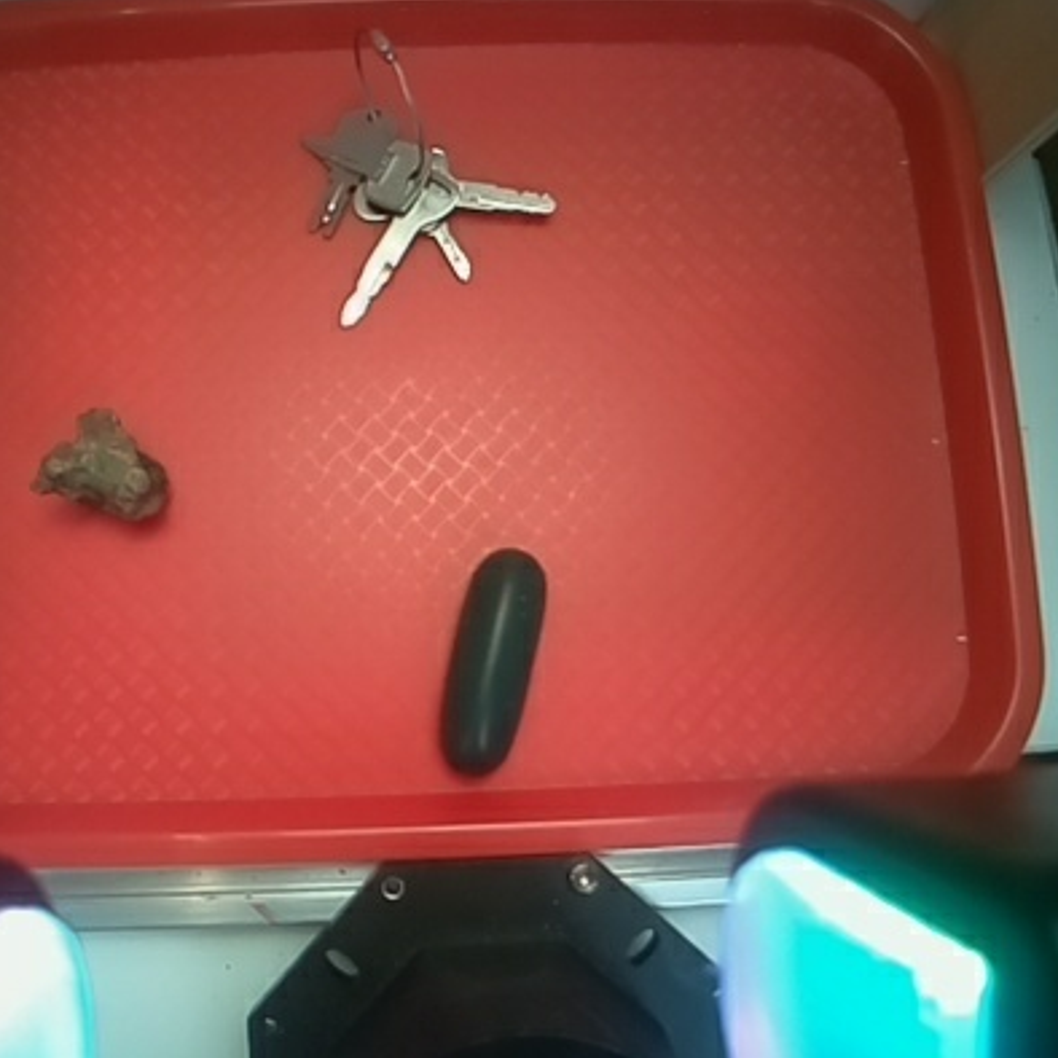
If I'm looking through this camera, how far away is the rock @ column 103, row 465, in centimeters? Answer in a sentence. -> Relative to the camera, the rock @ column 103, row 465 sits at a depth of 26.8cm.
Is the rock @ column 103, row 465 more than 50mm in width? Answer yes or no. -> No
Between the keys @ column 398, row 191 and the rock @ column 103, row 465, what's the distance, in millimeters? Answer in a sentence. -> The Euclidean distance from the keys @ column 398, row 191 to the rock @ column 103, row 465 measures 137mm.
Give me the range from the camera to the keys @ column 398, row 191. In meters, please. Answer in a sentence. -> Along the camera's viewing axis, the keys @ column 398, row 191 is 0.299m out.
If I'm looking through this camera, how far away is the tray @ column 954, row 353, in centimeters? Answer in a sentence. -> The tray @ column 954, row 353 lies at roughly 29.5cm from the camera.
